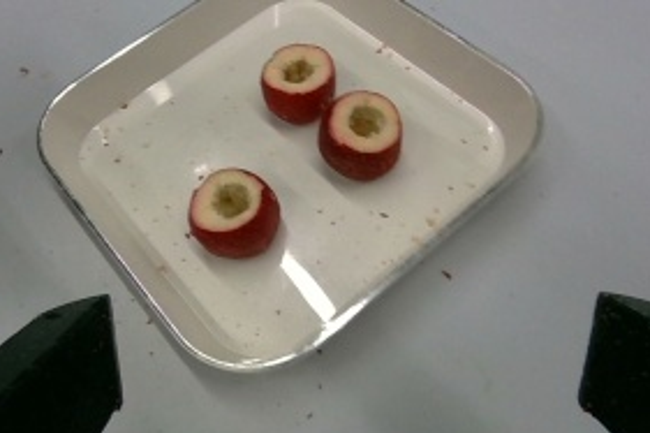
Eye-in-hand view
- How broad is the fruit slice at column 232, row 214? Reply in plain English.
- 29 millimeters or so.
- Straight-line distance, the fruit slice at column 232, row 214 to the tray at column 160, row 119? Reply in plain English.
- Somewhere around 73 millimeters.
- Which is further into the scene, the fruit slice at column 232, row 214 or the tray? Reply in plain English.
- The tray lies farther out.
